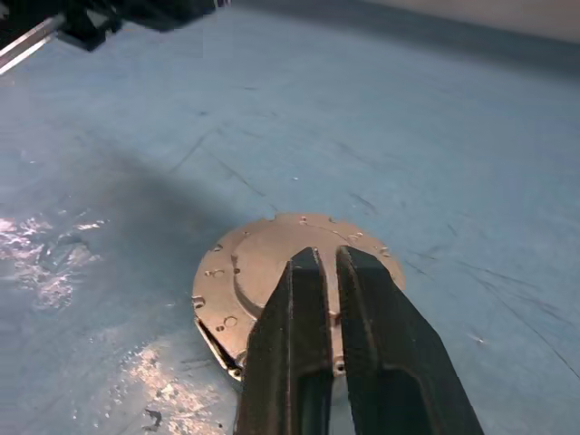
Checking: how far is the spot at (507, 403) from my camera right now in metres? The spot at (507, 403) sits 0.163 metres from the camera.
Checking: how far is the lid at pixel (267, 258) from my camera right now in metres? The lid at pixel (267, 258) sits 0.162 metres from the camera.
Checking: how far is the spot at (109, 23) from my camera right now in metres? The spot at (109, 23) sits 0.141 metres from the camera.
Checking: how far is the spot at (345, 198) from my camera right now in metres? The spot at (345, 198) sits 0.264 metres from the camera.
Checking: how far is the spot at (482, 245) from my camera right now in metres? The spot at (482, 245) sits 0.226 metres from the camera.
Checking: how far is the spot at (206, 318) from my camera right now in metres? The spot at (206, 318) sits 0.150 metres from the camera.
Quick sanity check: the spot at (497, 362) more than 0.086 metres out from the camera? yes
